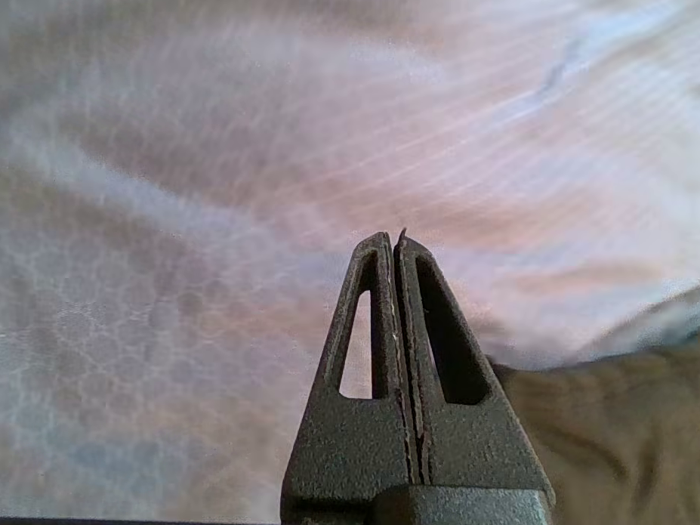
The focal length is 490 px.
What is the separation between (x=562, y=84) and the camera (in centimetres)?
22.9

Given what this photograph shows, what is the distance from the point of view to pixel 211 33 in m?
0.14

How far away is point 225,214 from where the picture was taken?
0.14 meters

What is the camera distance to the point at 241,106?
0.470ft

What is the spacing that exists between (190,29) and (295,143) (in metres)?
0.04

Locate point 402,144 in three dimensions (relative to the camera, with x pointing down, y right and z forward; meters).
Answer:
(-0.042, 0.019, 0.178)

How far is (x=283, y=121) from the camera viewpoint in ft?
0.49

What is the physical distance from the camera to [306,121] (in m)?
0.15

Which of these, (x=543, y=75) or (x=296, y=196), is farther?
(x=543, y=75)

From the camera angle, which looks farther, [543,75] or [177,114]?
[543,75]

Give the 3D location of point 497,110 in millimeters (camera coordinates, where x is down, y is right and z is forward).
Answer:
(-63, 61, 206)

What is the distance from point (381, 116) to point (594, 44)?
14.2 centimetres

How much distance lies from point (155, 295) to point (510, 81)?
6.51 inches

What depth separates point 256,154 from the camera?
0.15 m

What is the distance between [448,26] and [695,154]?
0.744ft

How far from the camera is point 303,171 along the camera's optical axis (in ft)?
0.51

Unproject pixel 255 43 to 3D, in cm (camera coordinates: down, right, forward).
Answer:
(-6.4, -2.8, 14.3)

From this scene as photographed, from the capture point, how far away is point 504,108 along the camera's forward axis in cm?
20.8

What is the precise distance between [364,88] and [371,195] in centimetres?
3.6

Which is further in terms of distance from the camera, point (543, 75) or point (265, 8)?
point (543, 75)
